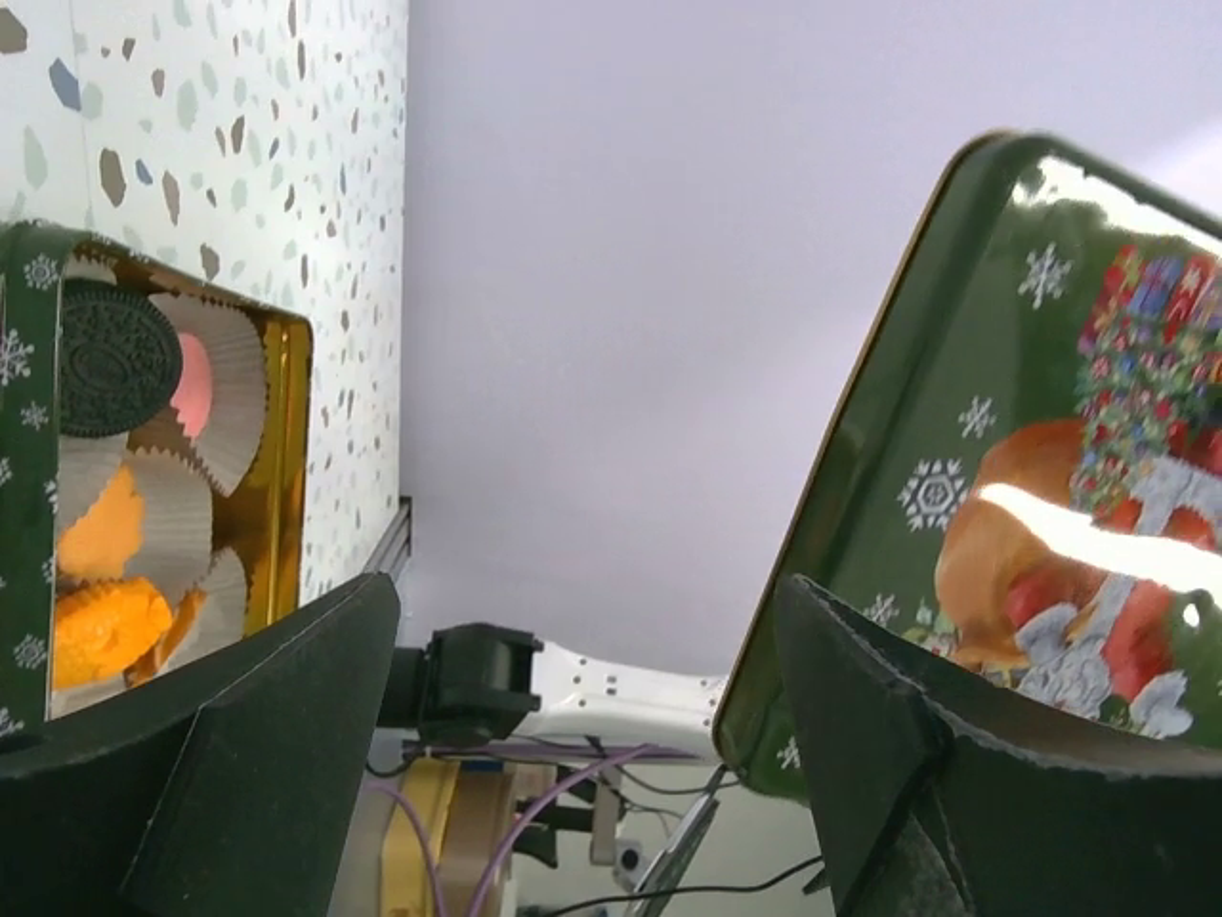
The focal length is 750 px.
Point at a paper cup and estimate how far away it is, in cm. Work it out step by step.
Location: (172, 558)
Edges: (142, 528), (210, 528)
Span in the image = 210 - 142 = 68 px
True span ~ 2.5 cm
Distance from the camera = focal length * true span / span in the image = 750 * 2.5 / 68 = 27.6 cm
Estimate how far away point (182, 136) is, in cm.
30.2
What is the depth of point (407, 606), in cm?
88.5
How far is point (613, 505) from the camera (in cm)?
86.7
